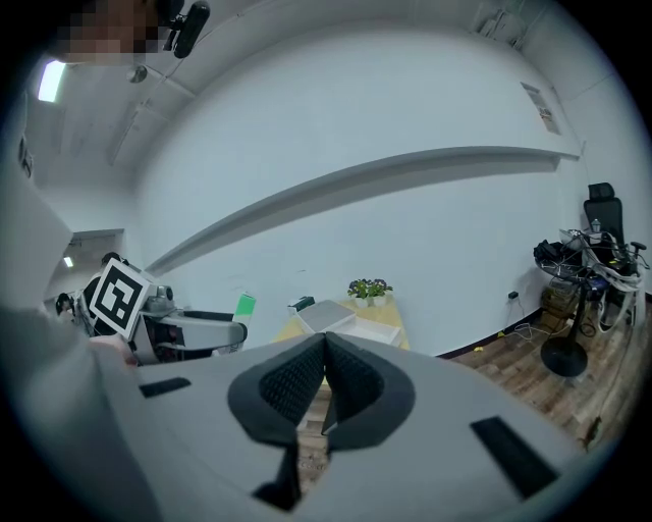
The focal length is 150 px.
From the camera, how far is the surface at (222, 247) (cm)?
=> 111.4 cm
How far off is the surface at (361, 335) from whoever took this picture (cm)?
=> 54.8 cm
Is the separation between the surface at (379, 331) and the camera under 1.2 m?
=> Yes
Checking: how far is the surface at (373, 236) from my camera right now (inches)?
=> 35.0 in
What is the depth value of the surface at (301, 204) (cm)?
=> 93.7 cm
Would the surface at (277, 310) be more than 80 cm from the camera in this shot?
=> Yes
